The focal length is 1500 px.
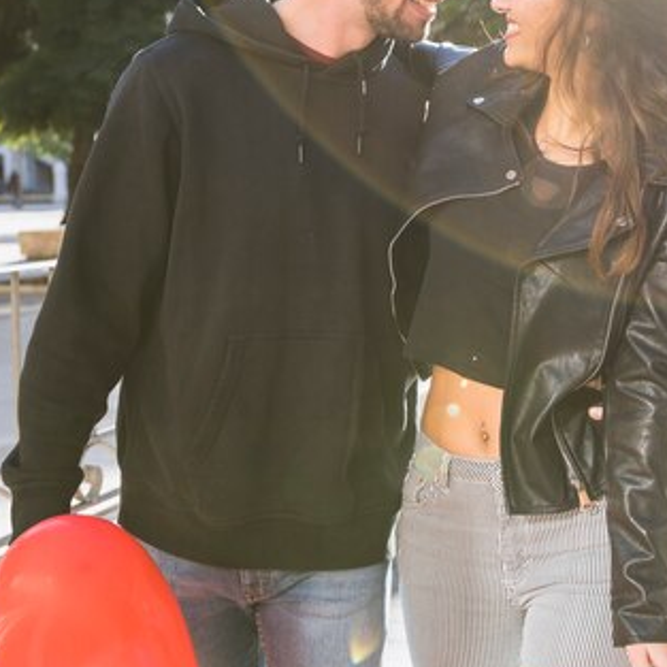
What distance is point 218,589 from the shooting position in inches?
96.8

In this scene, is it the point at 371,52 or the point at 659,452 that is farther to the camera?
the point at 371,52

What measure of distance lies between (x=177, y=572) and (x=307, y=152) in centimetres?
71

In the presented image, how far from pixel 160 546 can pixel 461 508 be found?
0.50 m

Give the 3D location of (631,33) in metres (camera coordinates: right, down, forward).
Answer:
(0.44, -0.45, 2.22)

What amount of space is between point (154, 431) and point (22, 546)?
344mm

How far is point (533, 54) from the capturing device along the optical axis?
2322mm

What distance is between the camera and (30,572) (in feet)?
6.99

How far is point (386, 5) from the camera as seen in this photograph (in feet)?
7.90

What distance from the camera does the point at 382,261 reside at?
2.41 metres

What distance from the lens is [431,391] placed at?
2.43 m

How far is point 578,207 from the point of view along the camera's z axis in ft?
7.29

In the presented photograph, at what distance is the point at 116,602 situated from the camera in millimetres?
2125

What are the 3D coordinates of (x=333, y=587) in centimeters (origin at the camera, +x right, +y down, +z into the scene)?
(0, 41, 245)

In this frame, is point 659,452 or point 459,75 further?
point 459,75

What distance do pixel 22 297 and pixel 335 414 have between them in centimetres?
263

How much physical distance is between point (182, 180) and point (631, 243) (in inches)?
27.5

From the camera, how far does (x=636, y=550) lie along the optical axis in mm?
2116

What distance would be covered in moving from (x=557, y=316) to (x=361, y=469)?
1.48 feet

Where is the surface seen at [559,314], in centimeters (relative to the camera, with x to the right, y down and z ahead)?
(33, -3, 220)
